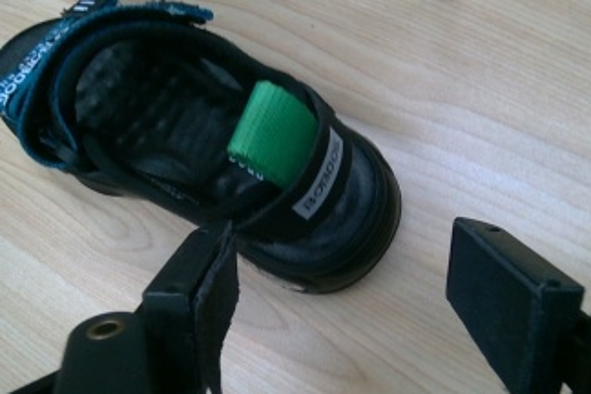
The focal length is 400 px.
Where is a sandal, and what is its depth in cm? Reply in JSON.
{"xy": [139, 104], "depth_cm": 17.9}
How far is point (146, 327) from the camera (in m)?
0.067
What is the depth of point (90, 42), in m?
0.112
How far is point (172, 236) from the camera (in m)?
0.188
